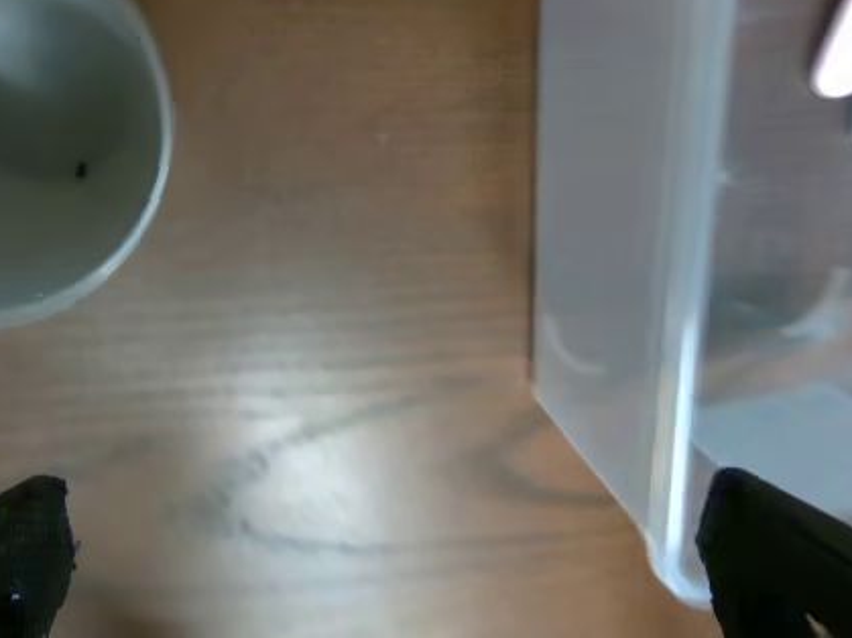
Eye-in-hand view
From the fingertips, how far forward (along the gripper axis) is the container at pixel (x=777, y=269) (metres)?
Roughly 0.184 metres

How much left-right adjustment before the fingers are lined up with the container at pixel (x=777, y=269) (metres)?
0.175 metres right

